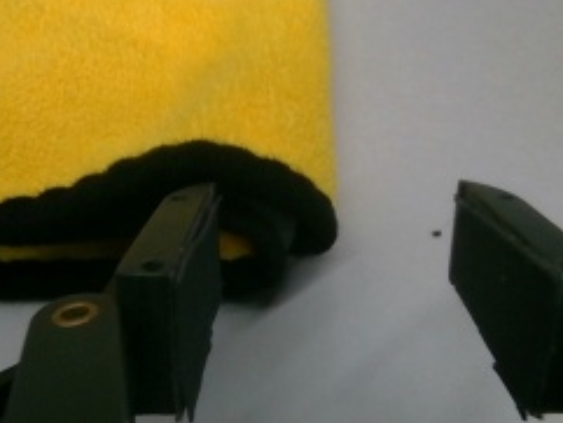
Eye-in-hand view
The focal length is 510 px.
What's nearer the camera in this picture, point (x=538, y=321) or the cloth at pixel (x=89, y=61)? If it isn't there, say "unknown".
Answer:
point (x=538, y=321)
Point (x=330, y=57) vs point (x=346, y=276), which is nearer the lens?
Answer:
point (x=346, y=276)
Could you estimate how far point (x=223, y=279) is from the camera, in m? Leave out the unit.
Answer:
0.133
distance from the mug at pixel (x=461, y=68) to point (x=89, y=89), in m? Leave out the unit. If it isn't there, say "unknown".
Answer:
unknown
